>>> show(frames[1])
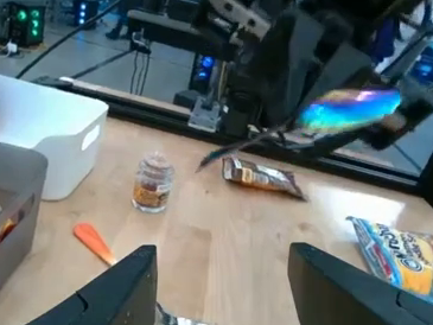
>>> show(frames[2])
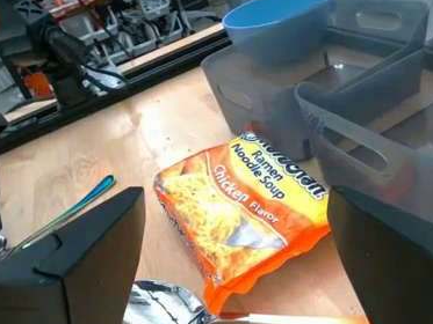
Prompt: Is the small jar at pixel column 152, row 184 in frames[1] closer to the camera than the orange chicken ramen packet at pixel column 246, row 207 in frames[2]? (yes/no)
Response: no

